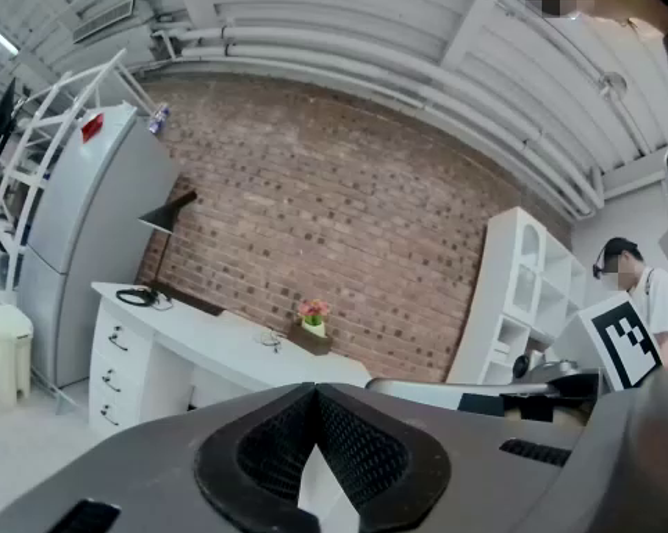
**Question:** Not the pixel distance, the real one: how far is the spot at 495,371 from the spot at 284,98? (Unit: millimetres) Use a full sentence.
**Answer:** The Euclidean distance from the spot at 495,371 to the spot at 284,98 measures 2245 mm.

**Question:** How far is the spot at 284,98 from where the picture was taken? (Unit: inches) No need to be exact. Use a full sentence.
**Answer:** Seen from the camera, the spot at 284,98 lies at a depth of 51 in.

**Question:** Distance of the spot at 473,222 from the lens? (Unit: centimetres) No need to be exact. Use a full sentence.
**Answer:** Measured from the camera, the spot at 473,222 is 133 cm away.

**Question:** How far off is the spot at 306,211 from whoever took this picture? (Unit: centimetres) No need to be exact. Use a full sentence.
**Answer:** The spot at 306,211 lies at roughly 121 cm from the camera.

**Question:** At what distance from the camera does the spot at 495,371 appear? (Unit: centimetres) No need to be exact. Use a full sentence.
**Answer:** The camera sees the spot at 495,371 at a depth of 98 cm.

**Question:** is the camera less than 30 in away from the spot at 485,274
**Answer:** no

